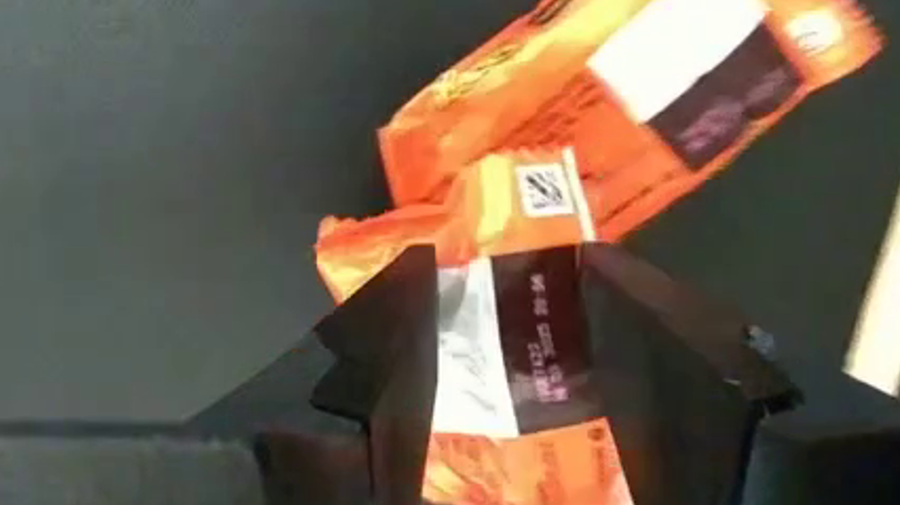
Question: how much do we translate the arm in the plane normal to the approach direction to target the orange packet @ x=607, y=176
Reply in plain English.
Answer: 2.0cm to the right and 1.1cm up in the end effector's frame.

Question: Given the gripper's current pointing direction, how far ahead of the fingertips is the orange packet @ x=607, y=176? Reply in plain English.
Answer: 1.8cm.

